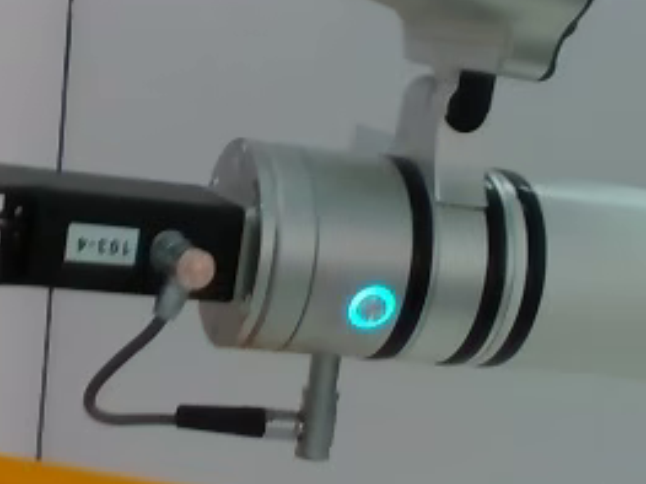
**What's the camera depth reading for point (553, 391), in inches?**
33.9 in

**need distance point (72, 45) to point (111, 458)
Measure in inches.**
10.2 in

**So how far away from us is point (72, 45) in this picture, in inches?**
36.7 in

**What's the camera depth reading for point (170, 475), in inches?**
36.3 in

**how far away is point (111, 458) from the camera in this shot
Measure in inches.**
36.7 in

